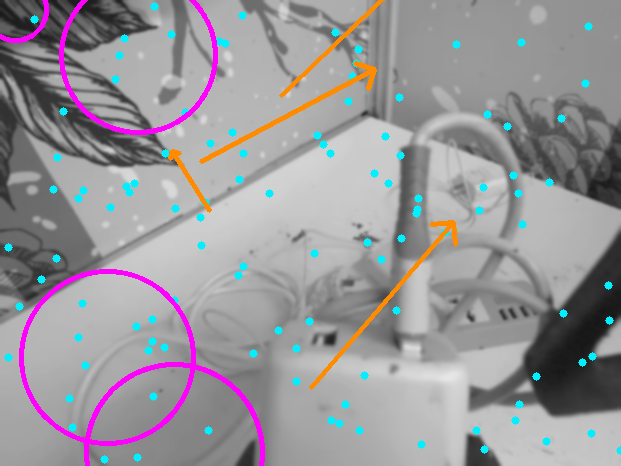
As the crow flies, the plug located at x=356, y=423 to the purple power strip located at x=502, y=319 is 327mm.
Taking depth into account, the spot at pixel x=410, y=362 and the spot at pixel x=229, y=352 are 329mm apart.
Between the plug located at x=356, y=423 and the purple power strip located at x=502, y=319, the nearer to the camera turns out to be the plug.
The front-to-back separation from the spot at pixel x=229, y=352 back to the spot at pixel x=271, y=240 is 123mm.
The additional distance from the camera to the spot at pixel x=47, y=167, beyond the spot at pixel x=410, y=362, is 384mm.
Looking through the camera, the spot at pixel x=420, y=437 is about 67mm away.
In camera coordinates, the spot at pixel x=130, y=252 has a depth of 499mm.
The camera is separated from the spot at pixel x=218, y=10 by 517mm.
